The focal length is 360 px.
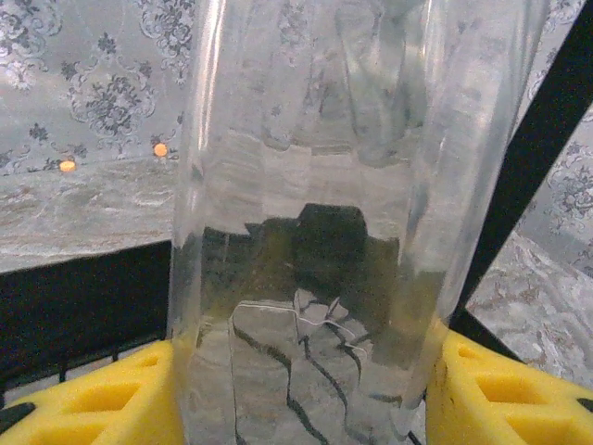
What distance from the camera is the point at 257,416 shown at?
0.081 metres

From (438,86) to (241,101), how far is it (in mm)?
35

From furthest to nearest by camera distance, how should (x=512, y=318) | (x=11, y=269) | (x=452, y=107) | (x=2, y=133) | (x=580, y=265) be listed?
(x=580, y=265) → (x=2, y=133) → (x=512, y=318) → (x=11, y=269) → (x=452, y=107)

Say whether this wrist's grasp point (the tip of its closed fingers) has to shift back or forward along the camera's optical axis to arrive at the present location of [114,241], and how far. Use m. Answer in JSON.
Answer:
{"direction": "forward", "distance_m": 0.126}

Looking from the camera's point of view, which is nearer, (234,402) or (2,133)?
(234,402)

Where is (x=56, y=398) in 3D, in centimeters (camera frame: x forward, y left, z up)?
(6.9, 4.6, -3.4)

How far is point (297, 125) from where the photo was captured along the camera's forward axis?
0.213 ft

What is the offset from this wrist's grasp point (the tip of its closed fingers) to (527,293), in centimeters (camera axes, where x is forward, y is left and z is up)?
(15.1, -15.6, -1.3)

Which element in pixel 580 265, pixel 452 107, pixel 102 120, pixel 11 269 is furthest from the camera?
pixel 580 265

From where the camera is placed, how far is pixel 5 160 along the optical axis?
0.276 meters

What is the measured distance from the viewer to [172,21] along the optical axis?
29.0 centimetres

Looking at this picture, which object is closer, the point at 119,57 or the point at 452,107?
the point at 452,107

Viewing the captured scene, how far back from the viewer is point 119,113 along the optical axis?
306mm

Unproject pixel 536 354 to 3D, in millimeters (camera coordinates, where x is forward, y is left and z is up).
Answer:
(204, -136, -75)

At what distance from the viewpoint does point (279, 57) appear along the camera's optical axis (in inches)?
2.46

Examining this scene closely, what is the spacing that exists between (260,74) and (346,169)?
0.074 ft

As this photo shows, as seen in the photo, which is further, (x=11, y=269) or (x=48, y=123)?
(x=48, y=123)

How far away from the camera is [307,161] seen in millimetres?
67

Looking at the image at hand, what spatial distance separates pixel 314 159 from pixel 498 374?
0.055 meters

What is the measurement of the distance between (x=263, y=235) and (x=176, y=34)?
0.963ft

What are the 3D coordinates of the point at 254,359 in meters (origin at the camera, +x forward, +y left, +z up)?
(0.077, 0.009, -0.029)

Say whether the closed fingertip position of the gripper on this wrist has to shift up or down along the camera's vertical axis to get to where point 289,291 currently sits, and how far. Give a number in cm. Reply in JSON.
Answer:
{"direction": "up", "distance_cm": 2.2}

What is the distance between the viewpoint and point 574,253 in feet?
1.131

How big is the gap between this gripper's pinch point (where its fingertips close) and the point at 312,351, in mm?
19

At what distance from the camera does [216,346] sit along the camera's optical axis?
76mm
